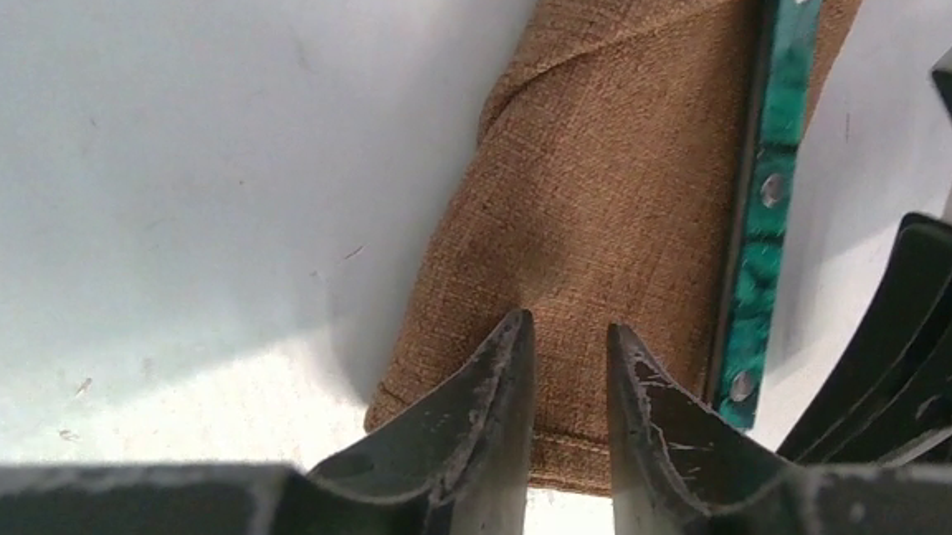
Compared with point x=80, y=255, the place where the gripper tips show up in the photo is lower.
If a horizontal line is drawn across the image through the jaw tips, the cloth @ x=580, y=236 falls above it.
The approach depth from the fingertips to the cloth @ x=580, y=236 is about 1.9 cm.
